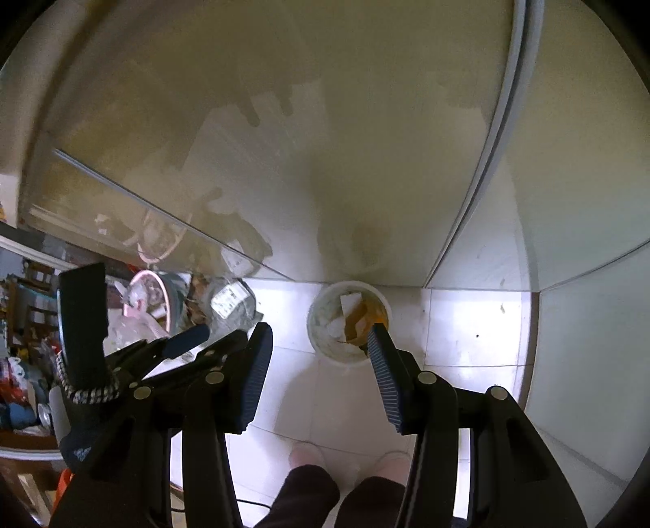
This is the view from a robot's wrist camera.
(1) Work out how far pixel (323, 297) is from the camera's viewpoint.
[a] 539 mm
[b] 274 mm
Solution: [a]
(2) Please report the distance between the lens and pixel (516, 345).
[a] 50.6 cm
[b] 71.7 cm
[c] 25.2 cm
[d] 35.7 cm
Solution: [a]
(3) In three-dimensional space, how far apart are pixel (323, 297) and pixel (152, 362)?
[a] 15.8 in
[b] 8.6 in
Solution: [a]
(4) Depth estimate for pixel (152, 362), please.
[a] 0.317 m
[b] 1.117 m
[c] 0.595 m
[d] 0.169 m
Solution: [d]
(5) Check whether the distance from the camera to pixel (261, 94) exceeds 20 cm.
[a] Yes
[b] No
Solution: [b]
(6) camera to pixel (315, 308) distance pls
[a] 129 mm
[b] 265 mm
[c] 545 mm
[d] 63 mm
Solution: [c]
